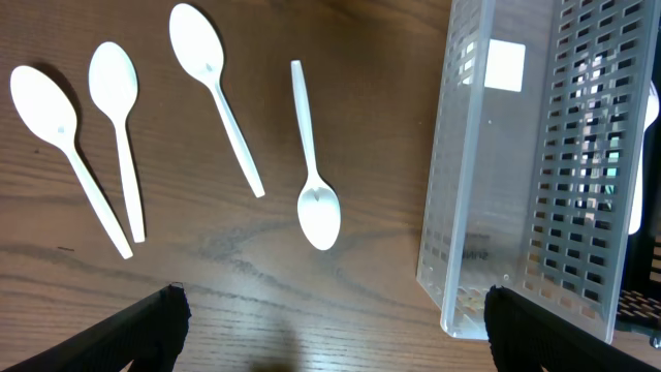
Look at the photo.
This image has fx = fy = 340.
How big is the sideways gap from the hand to the white spoon at [320, 218], and which way? A rough figure will do. Tell me briefly. Roughly 11 millimeters left.
Would a 300 millimeters advance of the TCP along its approach vector fall short of the white spoon at [320, 218]? Nope
